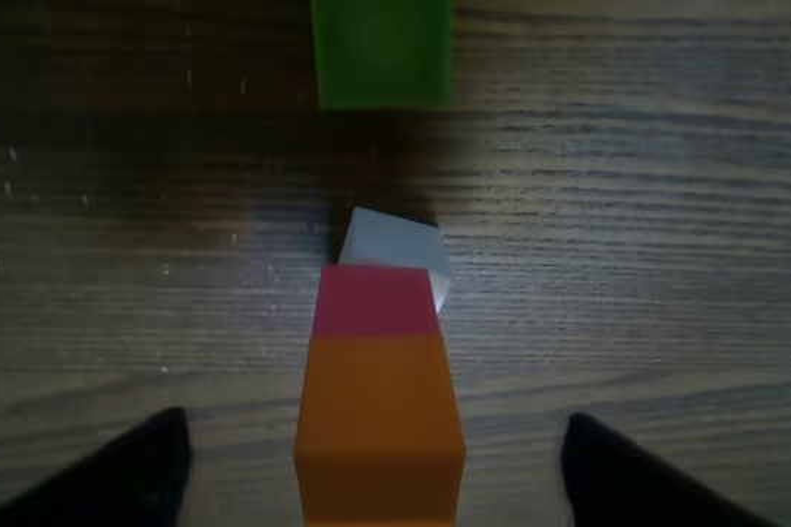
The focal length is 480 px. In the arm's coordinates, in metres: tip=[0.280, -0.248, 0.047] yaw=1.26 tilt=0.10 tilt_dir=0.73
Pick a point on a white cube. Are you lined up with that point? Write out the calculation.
White cube: at (387, 240)
Spot straight below the gripper: (365, 285)
Error right in the picture ≈ 0.005 m
Error up in the picture ≈ 0.023 m
Picture right, in the arm's axes = (cos(yaw), sin(yaw)) = (cos(1.26), sin(1.26)) = (0.306, 0.952)
Picture up, in the arm's axes = (-sin(yaw), cos(yaw)) = (-0.952, 0.306)
Move = error right × picture right + error up × picture up = 0.005 × (0.306, 0.952) + 0.023 × (-0.952, 0.306) = (-0.020, 0.012) m
Goal = tip + move = (0.280, -0.248) + (-0.020, 0.012) = (0.260, -0.236) m
Distance to move = √((-0.020)² + 0.012²) = 0.023 m
Lined up (within 0.02 m)? 0.023 ≥ 0.02, so no
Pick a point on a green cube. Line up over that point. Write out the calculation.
Green cube: at (381, 37)
Spot straight below the gripper: (365, 285)
Error right in the picture ≈ 0.004 m
Error up in the picture ≈ 0.072 m
Picture right, in the arm's axes = (cos(yaw), sin(yaw)) = (cos(1.26), sin(1.26)) = (0.306, 0.952)
Picture up, in the arm's axes = (-sin(yaw), cos(yaw)) = (-0.952, 0.306)
Move = error right × picture right + error up × picture up = 0.004 × (0.306, 0.952) + 0.072 × (-0.952, 0.306) = (-0.067, 0.026) m
Goal = tip + move = (0.280, -0.248) + (-0.067, 0.026) = (0.213, -0.222) m
Distance to move = √((-0.067)² + 0.026²) = 0.072 m
Lined up before moving (within 0.02 m)? 0.072 ≥ 0.02, so no
